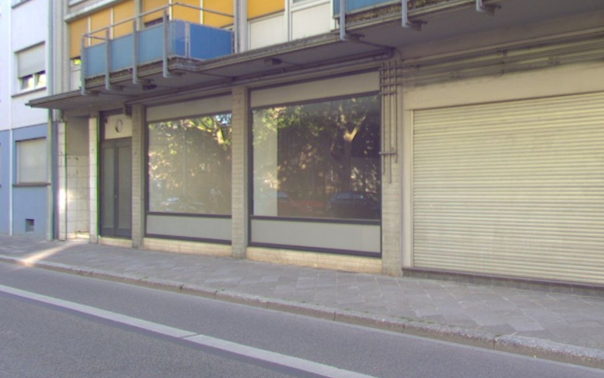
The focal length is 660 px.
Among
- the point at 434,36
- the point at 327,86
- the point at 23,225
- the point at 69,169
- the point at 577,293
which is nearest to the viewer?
the point at 577,293

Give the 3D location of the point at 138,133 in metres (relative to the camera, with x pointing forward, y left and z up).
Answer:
(16.25, 3.87, 1.30)

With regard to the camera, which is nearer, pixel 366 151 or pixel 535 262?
pixel 535 262

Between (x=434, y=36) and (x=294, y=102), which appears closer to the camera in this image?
(x=434, y=36)

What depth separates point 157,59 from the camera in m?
13.0

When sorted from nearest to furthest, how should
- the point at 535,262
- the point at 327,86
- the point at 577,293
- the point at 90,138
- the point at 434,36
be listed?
the point at 577,293
the point at 535,262
the point at 434,36
the point at 327,86
the point at 90,138

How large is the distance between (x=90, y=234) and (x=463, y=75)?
39.1 feet

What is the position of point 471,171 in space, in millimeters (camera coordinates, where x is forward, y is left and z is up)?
(9437, -2492, 253)

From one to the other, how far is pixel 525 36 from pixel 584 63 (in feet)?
3.00

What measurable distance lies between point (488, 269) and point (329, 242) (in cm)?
320

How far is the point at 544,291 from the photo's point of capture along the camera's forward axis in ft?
28.1

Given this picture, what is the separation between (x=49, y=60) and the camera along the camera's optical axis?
19.3 metres

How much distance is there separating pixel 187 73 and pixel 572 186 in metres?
7.51

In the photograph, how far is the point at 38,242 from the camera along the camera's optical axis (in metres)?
20.2

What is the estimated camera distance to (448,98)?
9.75m

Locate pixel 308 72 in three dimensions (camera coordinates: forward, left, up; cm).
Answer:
(1175, -14, 202)

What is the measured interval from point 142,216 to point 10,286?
476 centimetres

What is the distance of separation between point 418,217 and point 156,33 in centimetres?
634

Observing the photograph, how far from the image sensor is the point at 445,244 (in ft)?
32.2

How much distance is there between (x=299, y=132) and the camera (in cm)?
1966

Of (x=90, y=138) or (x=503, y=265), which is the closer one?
(x=503, y=265)

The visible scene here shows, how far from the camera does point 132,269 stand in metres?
12.9

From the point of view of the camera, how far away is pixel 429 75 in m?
10.0
